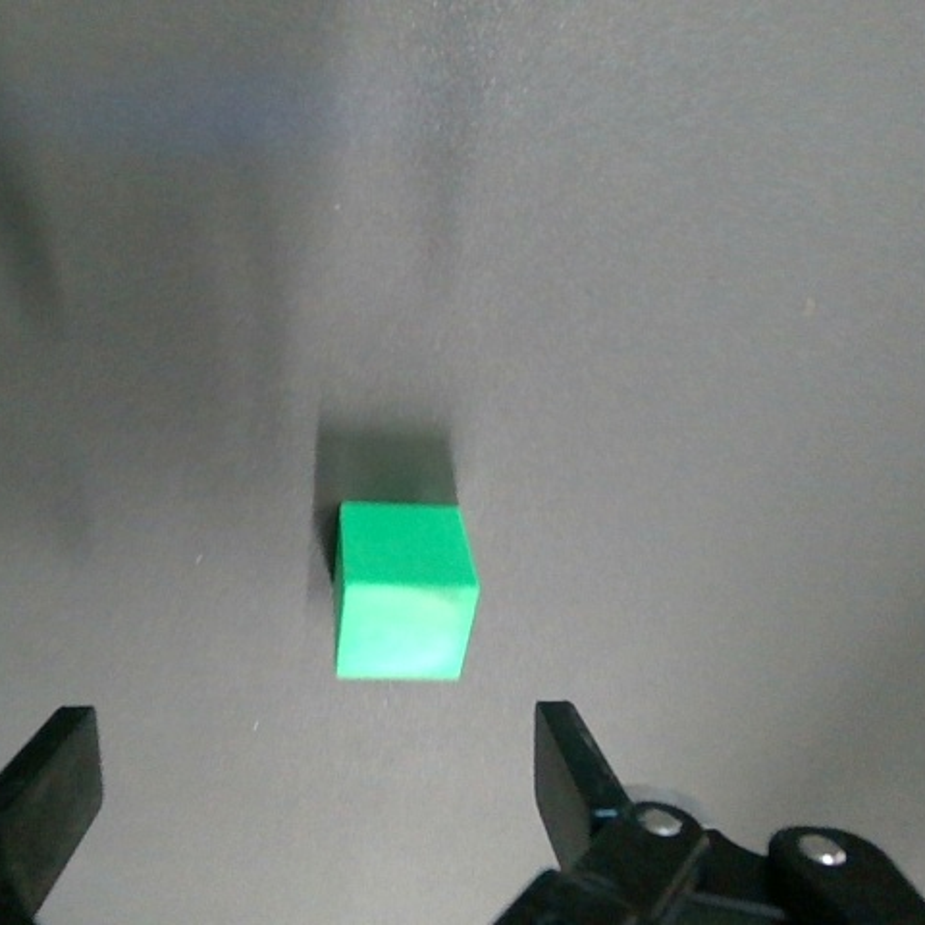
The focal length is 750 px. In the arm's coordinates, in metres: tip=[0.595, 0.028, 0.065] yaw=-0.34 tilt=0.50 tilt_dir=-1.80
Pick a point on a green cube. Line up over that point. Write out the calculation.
Green cube: pixel (403, 588)
Spot straight below the gripper: (315, 550)
Error right in the picture ≈ 0.022 m
Error up in the picture ≈ 0.013 m (as if seen from straight overhead; perspective puts the point's pixel below the landing spot)
Picture right, in the arm's axes = (cos(yaw), sin(yaw)) = (cos(-0.34), sin(-0.34)) = (0.943, -0.333)
Picture up, in the arm's axes = (-sin(yaw), cos(yaw)) = (0.333, 0.943)
Move = error right × picture right + error up × picture up = 0.022 × (0.943, -0.333) + 0.013 × (0.333, 0.943) = (0.025, 0.005) m
New position = tip + move = (0.595, 0.028) + (0.025, 0.005) = (0.620, 0.033) m
Distance to move = √(0.025² + 0.005²) = 0.025 m
Lined up to begin with (within 0.02 m)? 0.025 ≥ 0.02, so no
